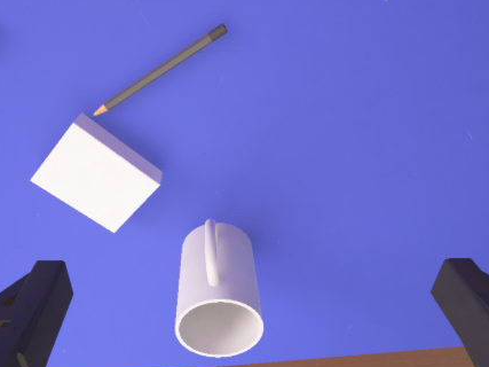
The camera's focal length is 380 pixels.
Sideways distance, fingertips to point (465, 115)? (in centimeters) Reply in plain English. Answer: To be in line with point (465, 115), the fingertips should slide 22.5 cm to the right.
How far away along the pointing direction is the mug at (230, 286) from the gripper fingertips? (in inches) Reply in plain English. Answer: Only counting the approach direction, the mug at (230, 286) is forward of the fingertip plane by 7.1 in.
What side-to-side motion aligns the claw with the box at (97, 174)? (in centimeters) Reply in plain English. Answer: The left/right gap between the gripper fingers and the box at (97, 174) measures 11.2 cm to the left.
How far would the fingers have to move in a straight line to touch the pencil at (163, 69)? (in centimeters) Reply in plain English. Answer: The gap from the gripper tips to the pencil at (163, 69) is around 27.1 cm.
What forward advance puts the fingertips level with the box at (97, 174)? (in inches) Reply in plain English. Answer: For the fingertips to be even with the box at (97, 174), the arm must advance 9.7 in.
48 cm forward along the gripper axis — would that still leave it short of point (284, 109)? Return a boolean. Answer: false
